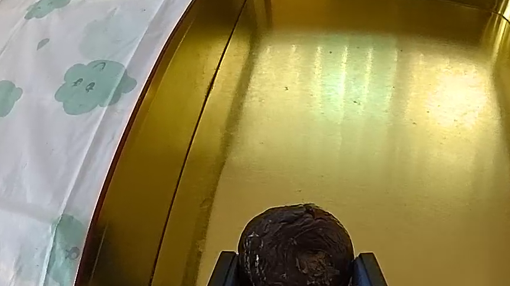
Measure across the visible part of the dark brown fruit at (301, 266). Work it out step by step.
Real span ≈ 3.6 cm
Edges: (239, 266), (351, 266)
Span in the image = 351 − 239 = 112 px
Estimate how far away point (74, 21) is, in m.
0.238
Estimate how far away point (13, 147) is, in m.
0.180
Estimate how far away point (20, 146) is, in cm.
18.0
